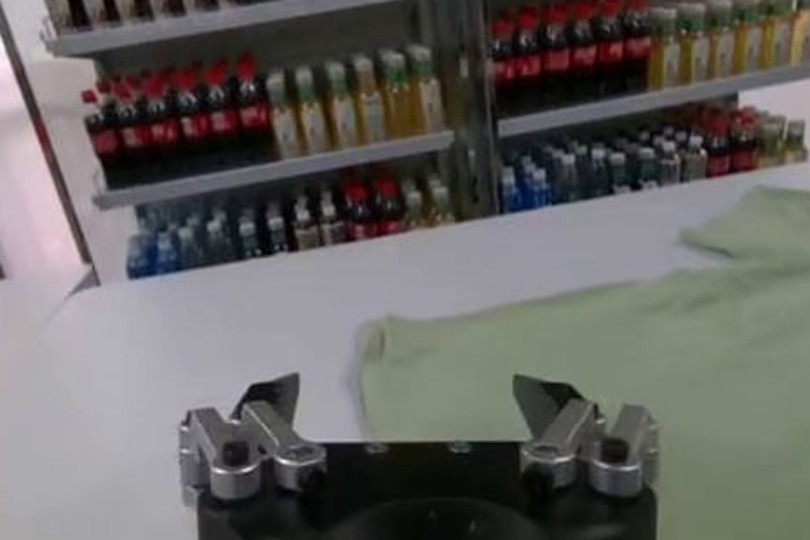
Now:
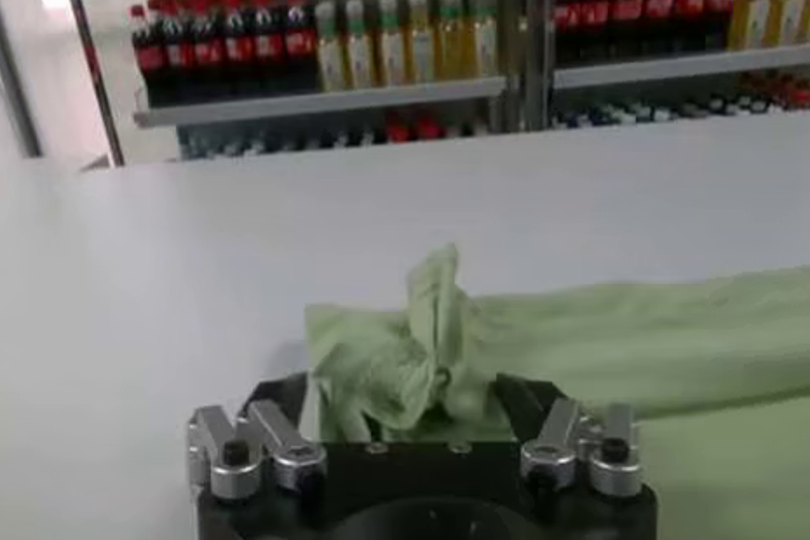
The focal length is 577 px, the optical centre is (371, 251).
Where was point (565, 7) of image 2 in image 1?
[501, 63]
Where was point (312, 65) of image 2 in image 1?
[268, 135]
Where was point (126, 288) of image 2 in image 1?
[162, 434]
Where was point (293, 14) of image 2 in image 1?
[245, 89]
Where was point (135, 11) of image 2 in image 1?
[86, 97]
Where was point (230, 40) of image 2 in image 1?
[185, 119]
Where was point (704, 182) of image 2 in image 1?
[659, 264]
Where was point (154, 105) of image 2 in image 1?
[112, 187]
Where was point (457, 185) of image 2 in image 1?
[444, 285]
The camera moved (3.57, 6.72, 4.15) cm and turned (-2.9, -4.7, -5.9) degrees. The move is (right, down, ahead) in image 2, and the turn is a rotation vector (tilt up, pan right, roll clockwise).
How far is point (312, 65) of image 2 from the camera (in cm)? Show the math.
In image 1: (268, 135)
Lens distortion: small
Without the rotation = (268, 135) rotated by (2.9, 4.7, 5.9) degrees = (329, 98)
Shift in y = 98 - 65 = 33 px
Pixels from centre = 98 - 251 = -153 px
Depth = (focal length * move down - pixels from centre * move ahead) / shift = (577 * 6.72 - (-153) * 4.15) / 33 = (3877.44 - (-634.95)) / 33 = 4512.39 / 33 = 136.7 cm
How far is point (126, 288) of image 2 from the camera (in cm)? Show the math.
In image 1: (162, 434)
Lens distortion: small
Without the rotation = (162, 434) rotated by (2.9, 4.7, 5.9) degrees = (201, 379)
Shift in y = 379 - 288 = 91 px
Pixels from centre = 379 - 251 = 128 px
Depth = (focal length * move down - pixels from centre * move ahead) / shift = (577 * 6.72 - 128 * 4.15) / 91 = (3877.44 - 531.2) / 91 = 3346.24 / 91 = 36.8 cm
